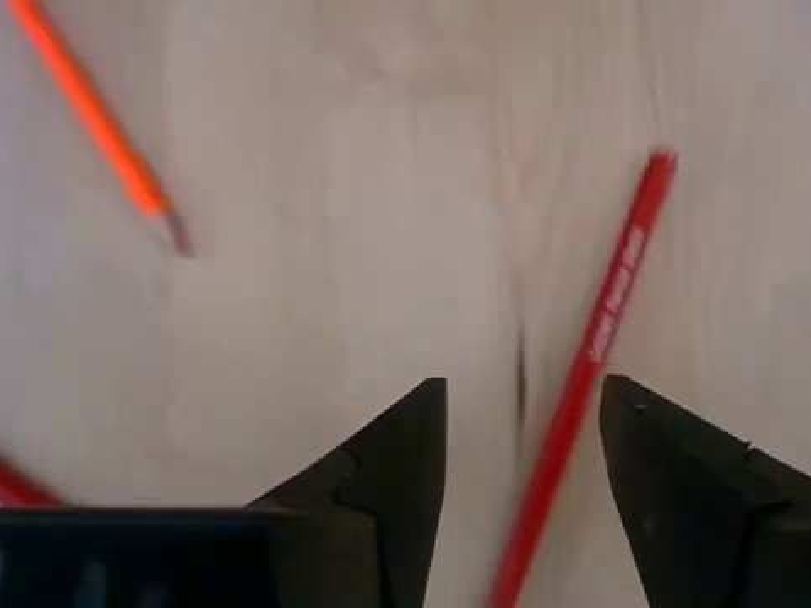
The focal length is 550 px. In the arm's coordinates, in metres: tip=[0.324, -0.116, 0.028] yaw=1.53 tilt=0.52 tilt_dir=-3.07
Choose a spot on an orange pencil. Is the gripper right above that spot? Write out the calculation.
Orange pencil: pixel (95, 117)
Spot straight below the gripper: (510, 405)
Gap right in the image ~ -0.121 m
Gap up in the image ~ 0.083 m
Image right, in the arm's axes = (cos(yaw), sin(yaw)) = (cos(1.53), sin(1.53)) = (0.041, 0.999)
Image up, in the arm's axes = (-sin(yaw), cos(yaw)) = (-0.999, 0.041)
Move = gap right * image right + gap up * image up = -0.121 * (0.041, 0.999) + 0.083 * (-0.999, 0.041) = (-0.088, -0.117) m
Target = tip + move = (0.324, -0.116) + (-0.088, -0.117) = (0.236, -0.233) m
Length of the move = sqrt((-0.088)**2 + (-0.117)**2) = 0.146 m
Lined up (within 0.02 m)? 0.146 >= 0.02, so no
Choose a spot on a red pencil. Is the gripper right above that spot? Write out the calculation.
Red pencil: pixel (651, 193)
Spot straight below the gripper: (510, 405)
Gap right in the image ~ 0.040 m
Gap up in the image ~ 0.057 m
Image right, in the arm's axes = (cos(yaw), sin(yaw)) = (cos(1.53), sin(1.53)) = (0.041, 0.999)
Image up, in the arm's axes = (-sin(yaw), cos(yaw)) = (-0.999, 0.041)
Move = gap right * image right + gap up * image up = 0.040 * (0.041, 0.999) + 0.057 * (-0.999, 0.041) = (-0.055, 0.042) m
Target = tip + move = (0.324, -0.116) + (-0.055, 0.042) = (0.269, -0.074) m
Length of the move = sqrt((-0.055)**2 + 0.042**2) = 0.069 m
Lined up (within 0.02 m)? 0.069 >= 0.02, so no
